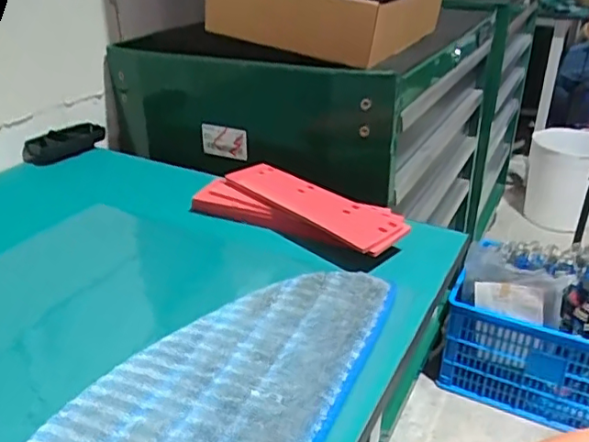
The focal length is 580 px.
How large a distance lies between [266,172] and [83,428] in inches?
15.61

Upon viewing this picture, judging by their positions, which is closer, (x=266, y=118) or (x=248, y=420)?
(x=248, y=420)

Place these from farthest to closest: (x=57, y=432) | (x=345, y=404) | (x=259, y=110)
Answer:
(x=259, y=110)
(x=345, y=404)
(x=57, y=432)

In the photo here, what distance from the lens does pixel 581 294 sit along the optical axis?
1313 millimetres

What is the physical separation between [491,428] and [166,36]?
1.073 metres

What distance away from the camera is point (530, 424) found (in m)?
1.347

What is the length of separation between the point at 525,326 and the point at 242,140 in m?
0.834

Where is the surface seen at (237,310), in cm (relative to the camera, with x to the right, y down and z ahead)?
(-4.8, 7.5, 48.5)

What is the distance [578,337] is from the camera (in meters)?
1.265

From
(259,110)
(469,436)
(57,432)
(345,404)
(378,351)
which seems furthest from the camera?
(469,436)

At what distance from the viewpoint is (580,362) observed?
1269 millimetres

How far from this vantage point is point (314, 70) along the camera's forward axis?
0.775 meters

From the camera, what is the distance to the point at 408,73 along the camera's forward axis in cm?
104.1

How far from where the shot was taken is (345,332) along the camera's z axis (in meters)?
0.463

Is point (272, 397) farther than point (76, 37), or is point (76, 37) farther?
point (76, 37)

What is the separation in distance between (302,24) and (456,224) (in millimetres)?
800

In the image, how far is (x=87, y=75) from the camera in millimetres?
880

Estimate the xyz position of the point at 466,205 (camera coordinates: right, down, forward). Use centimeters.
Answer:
(44.7, -3.9, 150.0)

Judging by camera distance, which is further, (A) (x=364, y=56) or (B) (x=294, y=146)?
(B) (x=294, y=146)

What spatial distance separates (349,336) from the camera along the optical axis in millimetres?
462

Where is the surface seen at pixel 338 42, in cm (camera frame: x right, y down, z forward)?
(6.2, -25.5, 82.7)

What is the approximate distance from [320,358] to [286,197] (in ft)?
0.815

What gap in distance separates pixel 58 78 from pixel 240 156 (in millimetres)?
294
